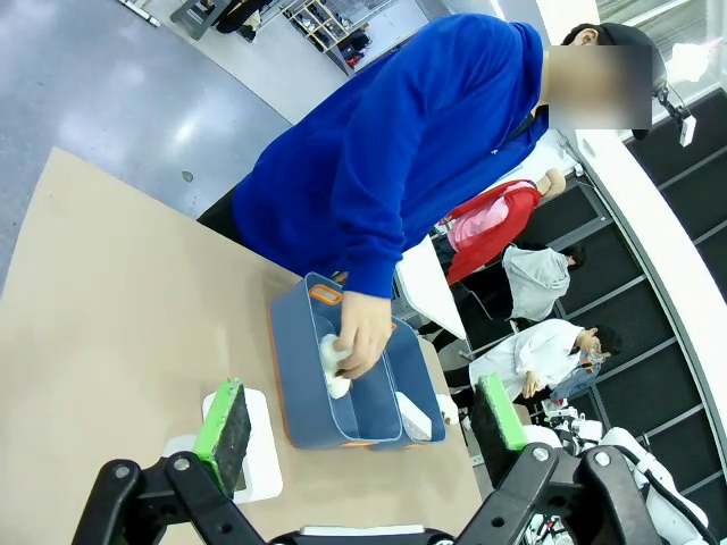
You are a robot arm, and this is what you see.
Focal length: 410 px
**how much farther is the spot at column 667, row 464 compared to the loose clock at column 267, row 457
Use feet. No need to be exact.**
about 9 ft

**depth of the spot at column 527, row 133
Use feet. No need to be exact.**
about 2 ft

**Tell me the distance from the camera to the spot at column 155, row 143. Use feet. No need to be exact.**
about 6 ft

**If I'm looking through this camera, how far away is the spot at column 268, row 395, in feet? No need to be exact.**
about 2 ft

